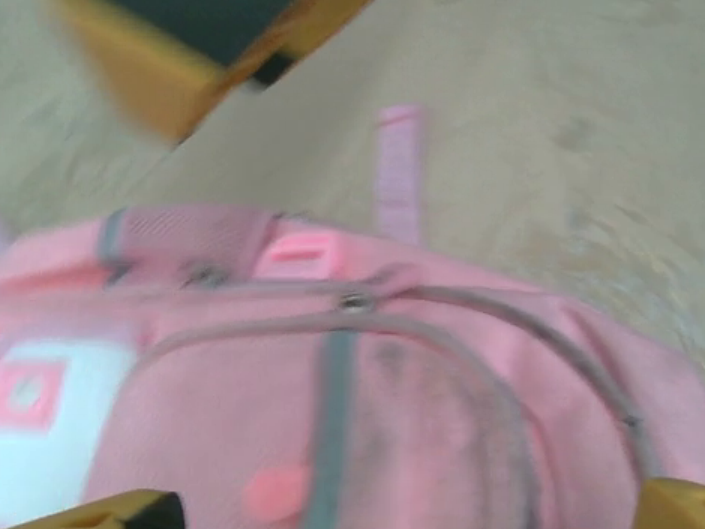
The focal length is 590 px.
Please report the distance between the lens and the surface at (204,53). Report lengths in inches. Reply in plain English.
Measured from the camera, the surface at (204,53) is 4.5 inches away.
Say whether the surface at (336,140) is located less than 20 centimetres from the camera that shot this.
nope
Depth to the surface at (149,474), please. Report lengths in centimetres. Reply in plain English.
Seen from the camera, the surface at (149,474) lies at a depth of 17.3 centimetres.
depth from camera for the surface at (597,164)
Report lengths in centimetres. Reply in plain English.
The estimated depth of the surface at (597,164) from the camera is 30.4 centimetres.
